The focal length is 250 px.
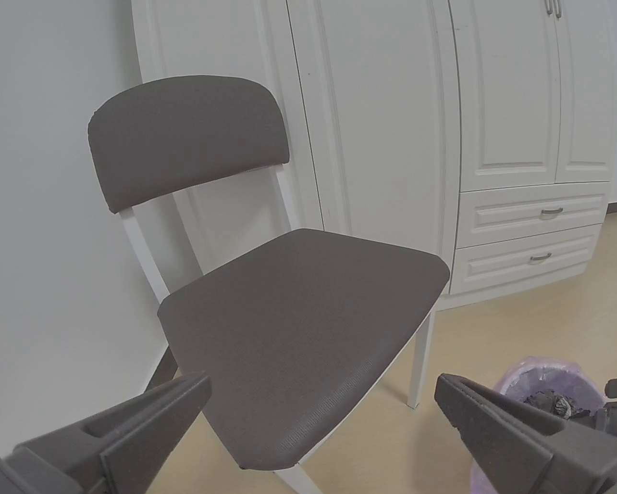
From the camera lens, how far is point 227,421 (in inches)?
7.74

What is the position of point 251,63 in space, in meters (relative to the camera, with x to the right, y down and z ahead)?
(-0.138, -0.431, 0.501)

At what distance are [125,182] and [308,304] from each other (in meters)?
0.345

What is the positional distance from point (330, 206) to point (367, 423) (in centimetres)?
57.3

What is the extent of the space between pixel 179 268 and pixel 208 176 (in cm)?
65.7

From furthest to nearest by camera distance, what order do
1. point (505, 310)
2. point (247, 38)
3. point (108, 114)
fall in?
point (505, 310) > point (247, 38) > point (108, 114)

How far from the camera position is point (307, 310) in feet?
1.049

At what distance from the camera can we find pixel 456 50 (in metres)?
0.465

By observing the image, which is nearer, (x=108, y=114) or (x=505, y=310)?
(x=108, y=114)

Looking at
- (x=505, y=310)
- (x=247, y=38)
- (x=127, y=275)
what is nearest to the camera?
(x=247, y=38)

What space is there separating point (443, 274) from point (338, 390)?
236 millimetres

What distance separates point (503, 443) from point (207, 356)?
29.8cm

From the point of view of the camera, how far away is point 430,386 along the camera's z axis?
58.5cm

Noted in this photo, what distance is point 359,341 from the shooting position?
0.841 ft

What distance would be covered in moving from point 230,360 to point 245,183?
0.473 metres

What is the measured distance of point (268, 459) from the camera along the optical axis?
0.162 metres

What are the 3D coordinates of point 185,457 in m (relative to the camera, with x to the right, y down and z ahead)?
(-0.337, 0.556, 0.498)

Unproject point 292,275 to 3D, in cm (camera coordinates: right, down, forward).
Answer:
(-2.6, 4.6, 40.3)

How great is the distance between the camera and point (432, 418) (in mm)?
500

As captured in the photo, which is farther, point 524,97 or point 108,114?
point 524,97

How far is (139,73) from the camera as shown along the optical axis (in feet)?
2.426

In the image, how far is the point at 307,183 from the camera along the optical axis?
0.633 m
